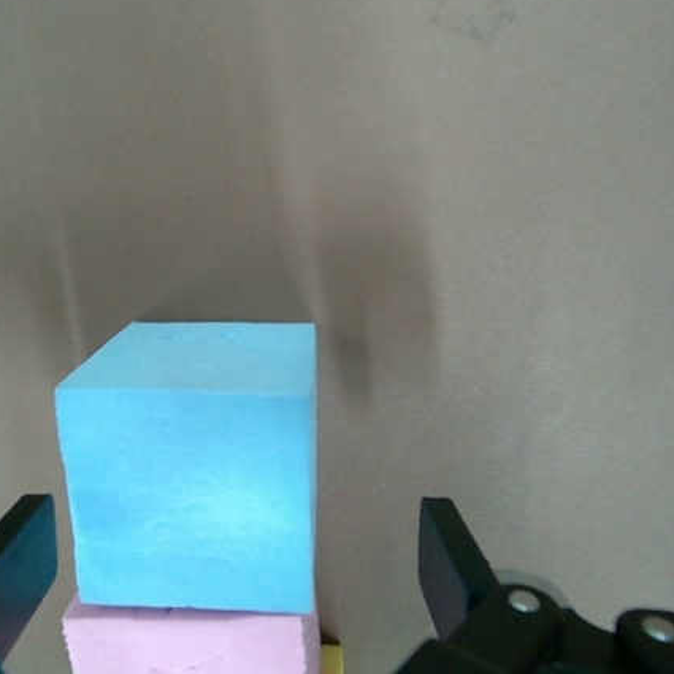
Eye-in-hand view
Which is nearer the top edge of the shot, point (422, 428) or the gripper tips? Point (422, 428) is closer to the top edge than the gripper tips.
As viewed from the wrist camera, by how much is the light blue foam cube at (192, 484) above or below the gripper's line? Nudge it 2.0 cm up.
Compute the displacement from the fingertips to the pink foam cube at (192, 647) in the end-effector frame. 1.1 cm left, 2.6 cm down and 1.1 cm back, gripper frame.
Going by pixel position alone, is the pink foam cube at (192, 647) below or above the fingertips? In the 2D image, the pink foam cube at (192, 647) is below the fingertips.
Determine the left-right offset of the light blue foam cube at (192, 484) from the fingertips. Around 0.9 cm left.
